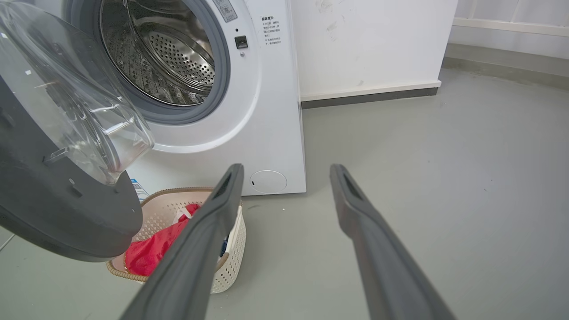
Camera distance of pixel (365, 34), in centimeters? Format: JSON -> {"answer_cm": 91.5}
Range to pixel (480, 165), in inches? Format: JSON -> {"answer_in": 28.0}
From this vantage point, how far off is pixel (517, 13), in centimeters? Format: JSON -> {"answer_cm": 107.8}
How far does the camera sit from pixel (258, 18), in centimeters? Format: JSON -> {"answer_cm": 38.5}
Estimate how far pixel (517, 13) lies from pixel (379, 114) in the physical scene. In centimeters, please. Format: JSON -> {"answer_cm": 97.8}
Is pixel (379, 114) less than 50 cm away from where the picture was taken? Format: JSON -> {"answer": false}
